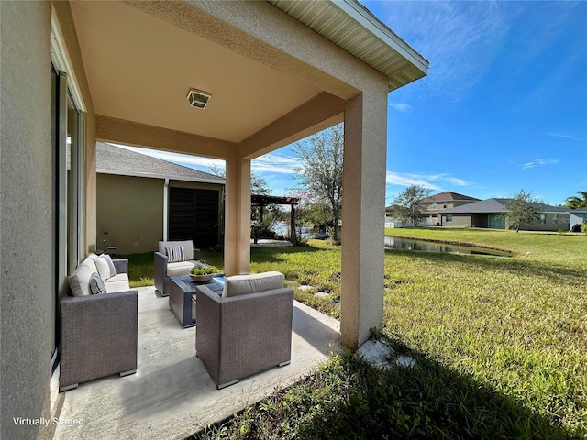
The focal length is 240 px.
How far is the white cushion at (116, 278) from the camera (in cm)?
396.2
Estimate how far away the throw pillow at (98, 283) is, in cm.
250.4
